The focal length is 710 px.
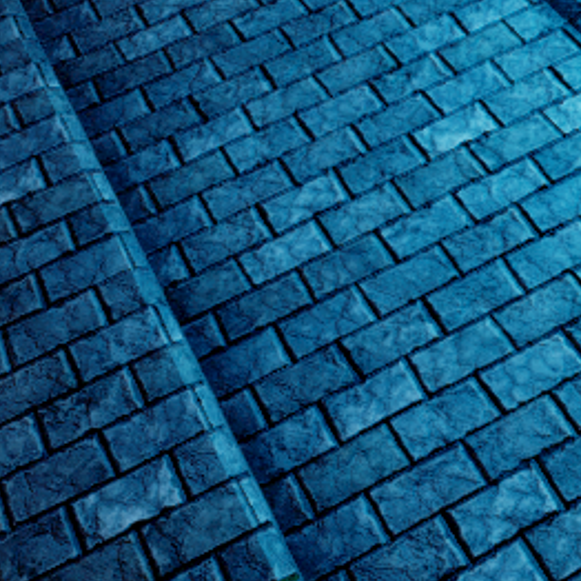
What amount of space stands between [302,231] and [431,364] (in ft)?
2.72

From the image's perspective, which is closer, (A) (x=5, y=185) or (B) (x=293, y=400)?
(B) (x=293, y=400)

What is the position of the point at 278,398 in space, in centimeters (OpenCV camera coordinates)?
(-4, 42, 268)

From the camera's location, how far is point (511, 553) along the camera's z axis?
7.41 feet

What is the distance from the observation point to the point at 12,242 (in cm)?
289

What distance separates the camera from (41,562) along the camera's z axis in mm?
2196

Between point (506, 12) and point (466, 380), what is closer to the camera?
point (466, 380)

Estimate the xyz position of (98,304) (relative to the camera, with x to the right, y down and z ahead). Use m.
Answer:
(-0.70, 0.07, 2.68)

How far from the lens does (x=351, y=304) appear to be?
285 centimetres

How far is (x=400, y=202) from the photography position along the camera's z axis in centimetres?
308

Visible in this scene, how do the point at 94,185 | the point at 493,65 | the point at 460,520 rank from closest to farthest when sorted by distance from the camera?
the point at 460,520 < the point at 94,185 < the point at 493,65

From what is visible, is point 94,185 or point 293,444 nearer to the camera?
point 293,444

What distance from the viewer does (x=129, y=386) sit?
2476 millimetres

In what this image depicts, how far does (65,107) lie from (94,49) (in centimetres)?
72

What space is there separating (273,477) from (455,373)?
783 millimetres

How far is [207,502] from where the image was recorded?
2.22 meters

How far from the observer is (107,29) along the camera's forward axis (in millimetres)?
3941

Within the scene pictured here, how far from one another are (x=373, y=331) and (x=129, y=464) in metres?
1.05

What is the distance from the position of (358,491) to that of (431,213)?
4.07 feet

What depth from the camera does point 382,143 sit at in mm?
3274

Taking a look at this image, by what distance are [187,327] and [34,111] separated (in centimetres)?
120

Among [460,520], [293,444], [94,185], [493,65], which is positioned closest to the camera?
[460,520]

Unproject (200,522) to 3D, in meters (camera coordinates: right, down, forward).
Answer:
(-0.28, 0.73, 2.18)
